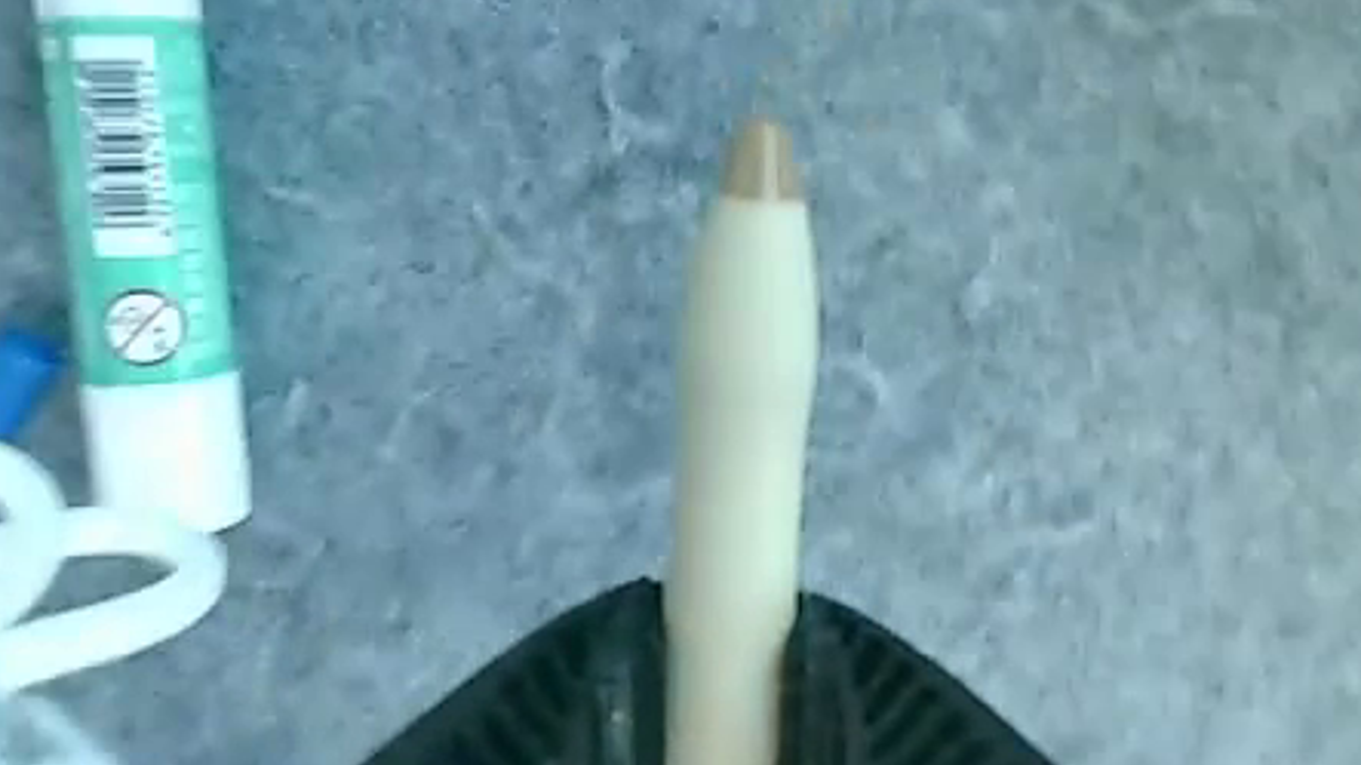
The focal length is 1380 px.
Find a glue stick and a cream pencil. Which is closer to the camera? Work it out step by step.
Glue stick: pixel (139, 210), depth: about 18.3 cm
Cream pencil: pixel (741, 394), depth: about 11.6 cm
Compare the depths: 11.6 < 18.3
Closer to the camera: cream pencil
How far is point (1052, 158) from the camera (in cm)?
20.7
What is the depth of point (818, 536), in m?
0.214
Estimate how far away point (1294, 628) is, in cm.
22.4
